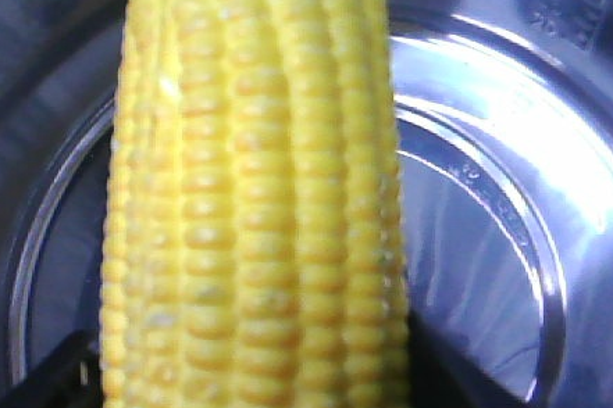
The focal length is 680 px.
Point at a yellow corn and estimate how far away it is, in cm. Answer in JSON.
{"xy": [255, 192], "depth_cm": 8.8}
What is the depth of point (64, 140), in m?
0.21
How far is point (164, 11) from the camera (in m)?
0.10
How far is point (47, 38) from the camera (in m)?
0.19
